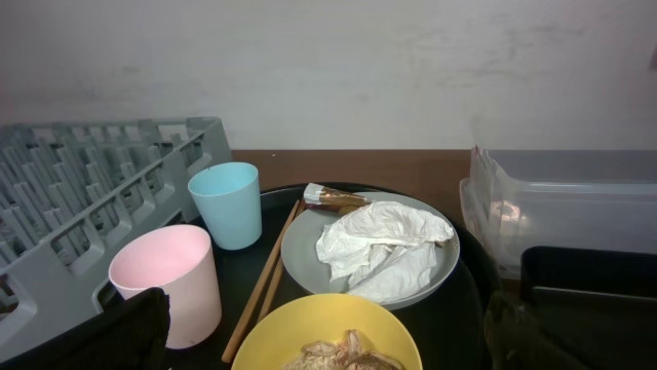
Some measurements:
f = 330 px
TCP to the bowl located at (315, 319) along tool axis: 0.124 metres
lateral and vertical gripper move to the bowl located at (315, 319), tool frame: 0.009 metres to the left / 0.136 metres down
